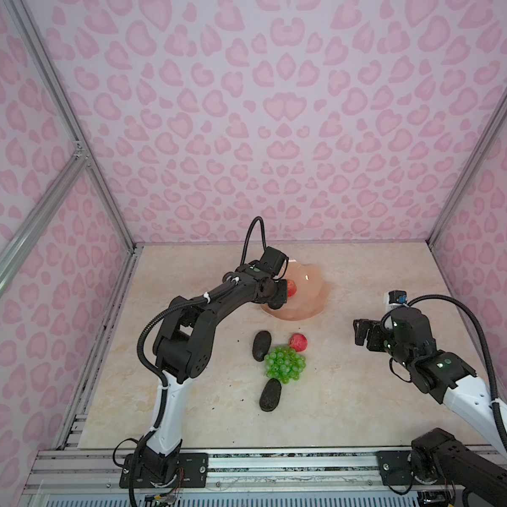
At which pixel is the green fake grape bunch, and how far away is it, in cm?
(283, 363), 86.0 cm
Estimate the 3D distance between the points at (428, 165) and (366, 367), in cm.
67.1
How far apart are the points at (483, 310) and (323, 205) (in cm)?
61.8
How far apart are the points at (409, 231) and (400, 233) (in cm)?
3.4
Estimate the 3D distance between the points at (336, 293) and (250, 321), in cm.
31.0
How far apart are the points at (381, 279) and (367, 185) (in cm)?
33.3
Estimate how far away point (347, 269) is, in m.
1.151
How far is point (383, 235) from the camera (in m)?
1.248
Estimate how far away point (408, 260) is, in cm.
118.6
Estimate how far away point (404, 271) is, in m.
1.150
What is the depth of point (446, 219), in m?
1.169
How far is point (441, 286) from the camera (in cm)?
110.5
